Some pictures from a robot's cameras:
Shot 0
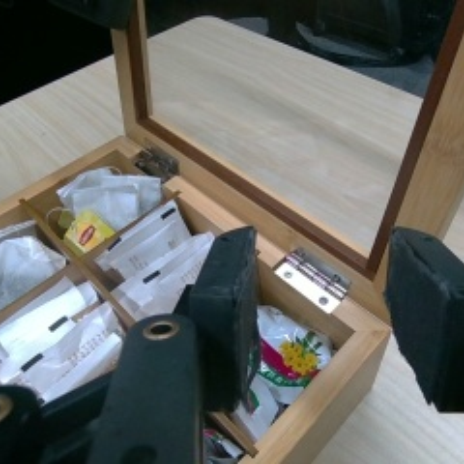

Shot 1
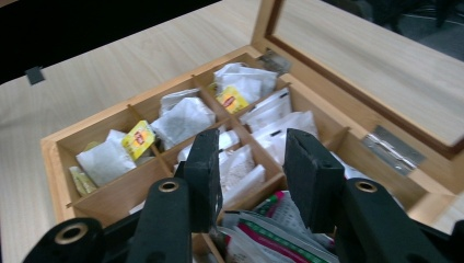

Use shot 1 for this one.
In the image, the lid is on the right.
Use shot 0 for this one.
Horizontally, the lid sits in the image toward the right.
